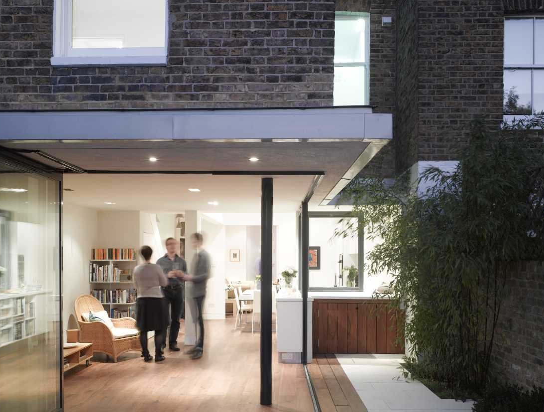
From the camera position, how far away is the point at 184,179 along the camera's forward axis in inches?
252

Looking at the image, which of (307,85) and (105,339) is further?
(105,339)

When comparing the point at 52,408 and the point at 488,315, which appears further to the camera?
the point at 488,315

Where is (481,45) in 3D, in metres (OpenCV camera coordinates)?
(2.65, -2.04, 7.75)

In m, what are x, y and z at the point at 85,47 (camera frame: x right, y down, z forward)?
(-1.44, -1.23, 4.70)

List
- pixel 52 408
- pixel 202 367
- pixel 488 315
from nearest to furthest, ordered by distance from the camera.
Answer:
1. pixel 52 408
2. pixel 488 315
3. pixel 202 367

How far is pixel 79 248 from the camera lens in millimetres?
10550

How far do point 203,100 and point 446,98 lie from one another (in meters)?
4.25

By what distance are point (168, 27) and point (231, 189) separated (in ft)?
10.2

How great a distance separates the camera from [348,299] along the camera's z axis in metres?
9.27

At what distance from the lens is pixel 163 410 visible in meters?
5.98

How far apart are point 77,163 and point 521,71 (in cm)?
569

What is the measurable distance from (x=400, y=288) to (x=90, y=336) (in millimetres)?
4278

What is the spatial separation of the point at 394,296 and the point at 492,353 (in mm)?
1923

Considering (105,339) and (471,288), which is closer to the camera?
(471,288)

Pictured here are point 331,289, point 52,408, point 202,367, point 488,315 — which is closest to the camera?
point 52,408

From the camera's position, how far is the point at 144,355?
341 inches

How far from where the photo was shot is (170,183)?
269 inches

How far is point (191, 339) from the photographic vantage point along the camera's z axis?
9.89 metres

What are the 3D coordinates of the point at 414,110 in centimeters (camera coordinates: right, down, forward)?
(182, -123, 783)

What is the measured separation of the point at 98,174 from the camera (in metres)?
6.06

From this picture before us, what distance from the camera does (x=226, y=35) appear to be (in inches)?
179

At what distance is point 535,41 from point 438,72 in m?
1.38
